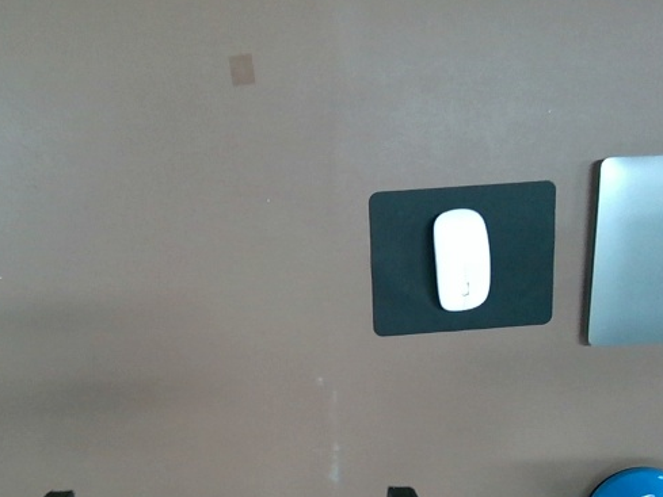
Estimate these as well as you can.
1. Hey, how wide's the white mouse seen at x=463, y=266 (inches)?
2.4 in
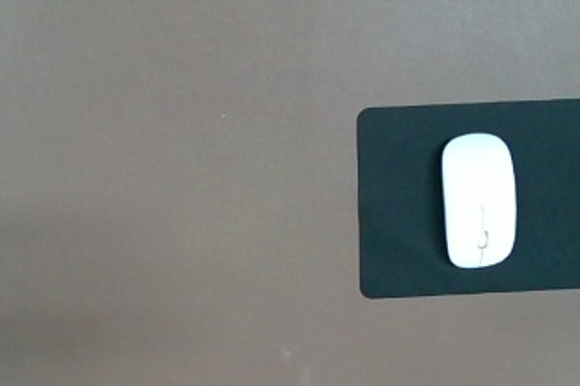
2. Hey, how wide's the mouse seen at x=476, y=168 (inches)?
2.3 in
